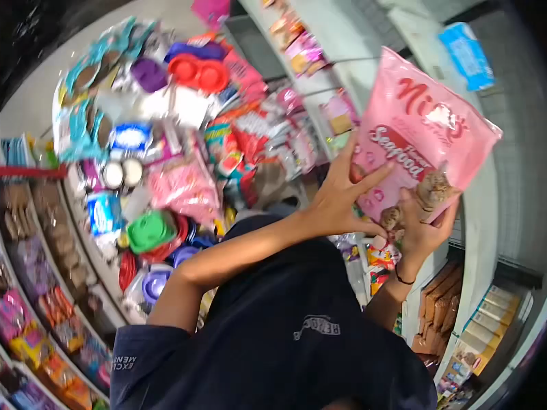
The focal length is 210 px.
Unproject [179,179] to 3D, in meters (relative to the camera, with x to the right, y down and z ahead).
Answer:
(-0.378, -0.105, 0.789)

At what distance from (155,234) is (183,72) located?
0.698m

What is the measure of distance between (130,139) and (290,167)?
886 mm

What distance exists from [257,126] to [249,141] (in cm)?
8.9

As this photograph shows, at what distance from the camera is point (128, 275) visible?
2.629 ft

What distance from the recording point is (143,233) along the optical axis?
0.670 meters

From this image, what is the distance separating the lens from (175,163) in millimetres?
805

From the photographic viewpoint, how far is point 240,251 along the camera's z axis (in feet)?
1.115

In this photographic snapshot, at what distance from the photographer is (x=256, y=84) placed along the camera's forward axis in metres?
0.886

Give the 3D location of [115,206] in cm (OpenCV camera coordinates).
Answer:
(-65.3, 0.8, 69.8)

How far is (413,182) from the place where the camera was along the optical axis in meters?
0.239

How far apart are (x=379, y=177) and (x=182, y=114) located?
859 millimetres

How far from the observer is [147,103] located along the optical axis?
65.4cm

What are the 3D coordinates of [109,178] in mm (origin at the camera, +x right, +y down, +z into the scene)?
(-715, -118, 711)

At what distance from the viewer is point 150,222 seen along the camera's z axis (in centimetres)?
68.5

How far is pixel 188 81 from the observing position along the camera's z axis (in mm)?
765

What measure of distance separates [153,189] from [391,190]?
867 millimetres
